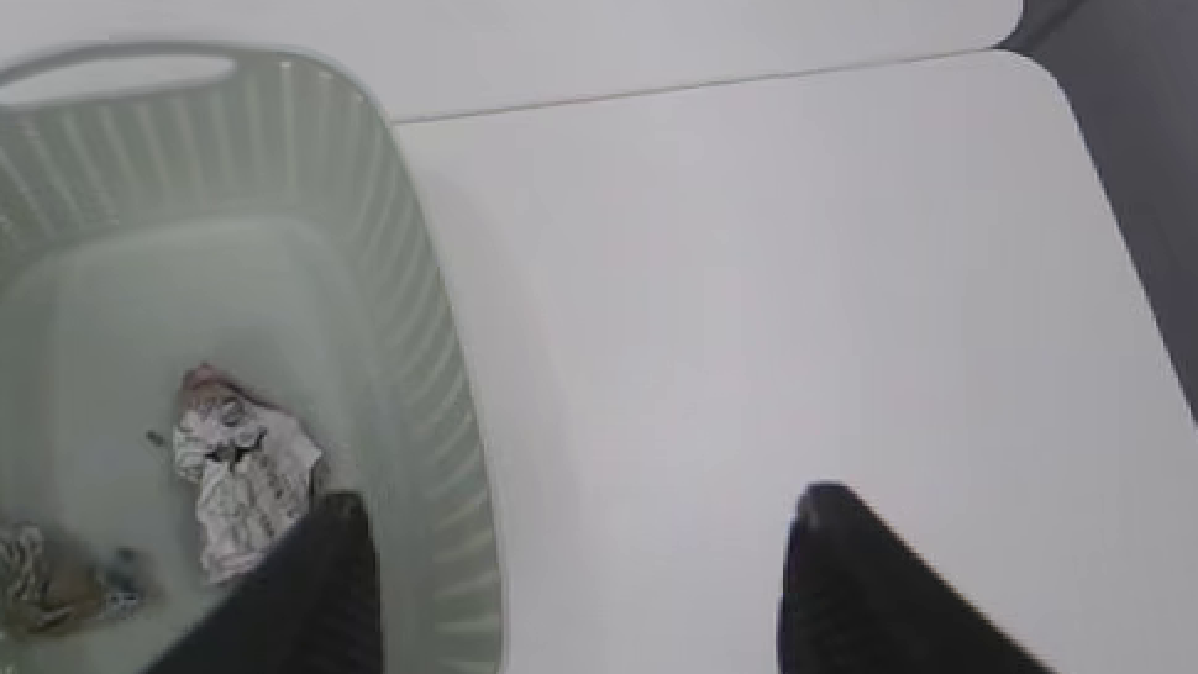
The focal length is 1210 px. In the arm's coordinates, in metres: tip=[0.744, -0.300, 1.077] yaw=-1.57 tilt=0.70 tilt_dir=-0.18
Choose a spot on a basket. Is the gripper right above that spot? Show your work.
Basket: pixel (435, 462)
Spot straight below the gripper: (429, 570)
Error right in the image ~ 0.000 m
Error up in the image ~ 0.033 m
Image right, in the arm's axes = (cos(yaw), sin(yaw)) = (cos(-1.57), sin(-1.57)) = (0.001, -1.000)
Image up, in the arm's axes = (-sin(yaw), cos(yaw)) = (1.000, 0.001)
Move = error right * image right + error up * image up = 0.000 * (0.001, -1.000) + 0.033 * (1.000, 0.001) = (0.033, 0.000) m
Target = tip + move = (0.744, -0.300) + (0.033, 0.000) = (0.777, -0.300) m
Distance to move = sqrt(0.033**2 + 0.000**2) = 0.033 m
Lined up (within 0.02 m)? 0.033 >= 0.02, so no
